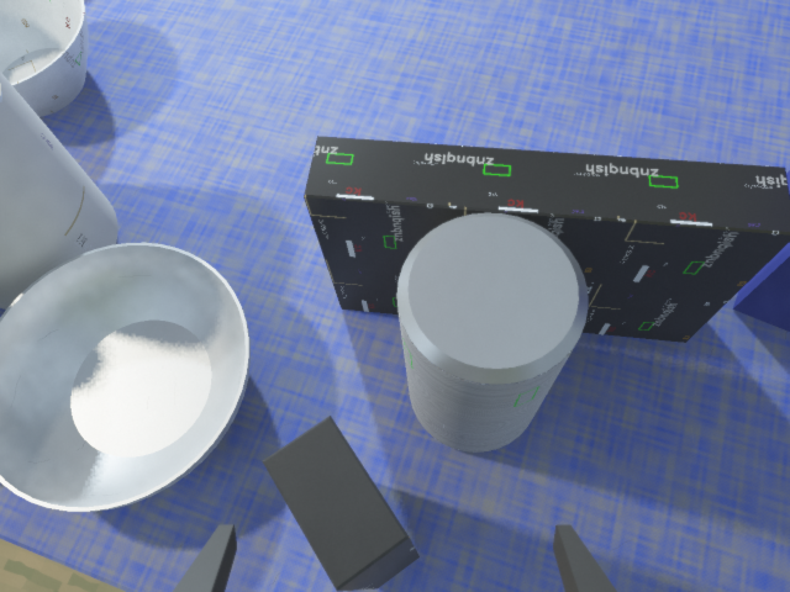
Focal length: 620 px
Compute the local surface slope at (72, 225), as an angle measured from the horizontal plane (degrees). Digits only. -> 90
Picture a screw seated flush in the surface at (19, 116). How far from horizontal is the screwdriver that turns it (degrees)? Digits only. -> 0
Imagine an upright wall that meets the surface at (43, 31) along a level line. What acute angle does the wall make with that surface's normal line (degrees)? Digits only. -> 60
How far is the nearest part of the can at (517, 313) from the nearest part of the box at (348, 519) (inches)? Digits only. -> 1.4
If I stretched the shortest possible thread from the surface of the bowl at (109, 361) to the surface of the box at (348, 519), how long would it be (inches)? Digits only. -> 2.1
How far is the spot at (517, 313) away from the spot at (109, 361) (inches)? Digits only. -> 9.4
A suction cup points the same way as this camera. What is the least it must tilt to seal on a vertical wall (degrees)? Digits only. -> 65
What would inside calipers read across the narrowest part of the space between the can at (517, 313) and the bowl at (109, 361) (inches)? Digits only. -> 3.0
